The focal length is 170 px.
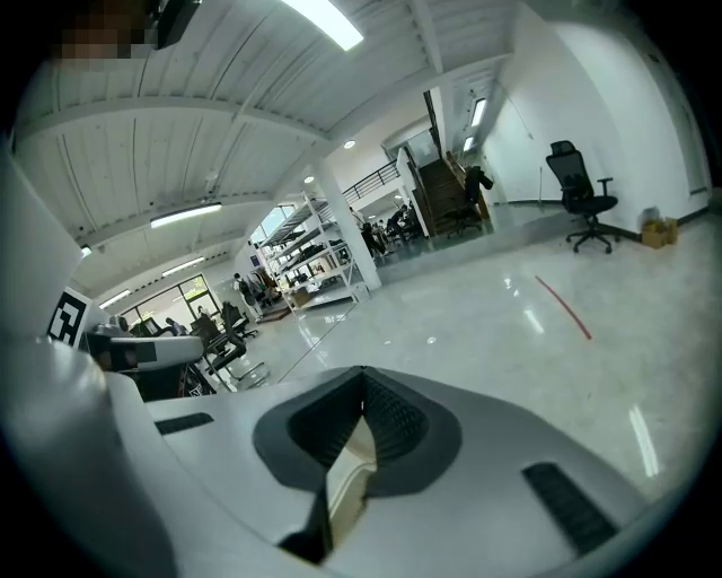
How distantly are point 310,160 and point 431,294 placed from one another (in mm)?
3004

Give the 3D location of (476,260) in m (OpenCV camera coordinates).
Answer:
(1.629, -0.370, 2.175)

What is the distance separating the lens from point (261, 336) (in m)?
3.439

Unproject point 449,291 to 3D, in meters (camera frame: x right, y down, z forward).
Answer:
(0.944, 0.064, 1.747)

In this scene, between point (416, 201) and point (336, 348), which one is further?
point (416, 201)

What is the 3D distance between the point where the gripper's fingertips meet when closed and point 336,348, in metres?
1.711

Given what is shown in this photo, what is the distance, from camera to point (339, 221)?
9.447 feet

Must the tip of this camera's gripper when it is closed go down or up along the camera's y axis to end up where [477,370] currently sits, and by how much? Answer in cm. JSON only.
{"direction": "down", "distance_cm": 40.7}

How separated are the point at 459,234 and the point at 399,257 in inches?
49.03

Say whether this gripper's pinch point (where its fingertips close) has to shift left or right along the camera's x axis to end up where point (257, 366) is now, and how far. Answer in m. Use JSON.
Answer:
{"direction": "left", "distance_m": 1.409}

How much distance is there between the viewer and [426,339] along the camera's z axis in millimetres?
1228

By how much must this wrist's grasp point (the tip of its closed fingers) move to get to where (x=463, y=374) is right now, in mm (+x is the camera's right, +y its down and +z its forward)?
(556, 432, 692)

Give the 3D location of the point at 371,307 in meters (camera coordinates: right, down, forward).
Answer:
(0.119, 0.299, 2.335)

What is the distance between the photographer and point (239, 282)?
484.4 centimetres

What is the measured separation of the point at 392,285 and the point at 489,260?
153.4 centimetres

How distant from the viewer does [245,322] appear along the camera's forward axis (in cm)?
371.7

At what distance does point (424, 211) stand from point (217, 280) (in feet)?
21.819

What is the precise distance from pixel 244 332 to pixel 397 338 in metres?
4.243

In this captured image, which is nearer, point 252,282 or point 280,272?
point 280,272

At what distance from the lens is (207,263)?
14.702ft

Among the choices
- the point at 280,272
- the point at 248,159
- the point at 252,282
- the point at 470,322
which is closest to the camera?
the point at 470,322

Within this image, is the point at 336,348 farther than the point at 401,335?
Yes

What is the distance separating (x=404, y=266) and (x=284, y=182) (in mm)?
2963

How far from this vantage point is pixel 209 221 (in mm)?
2905

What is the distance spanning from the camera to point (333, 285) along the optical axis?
3905 mm

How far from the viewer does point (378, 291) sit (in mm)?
2843

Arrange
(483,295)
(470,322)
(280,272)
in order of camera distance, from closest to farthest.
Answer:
(470,322) < (483,295) < (280,272)
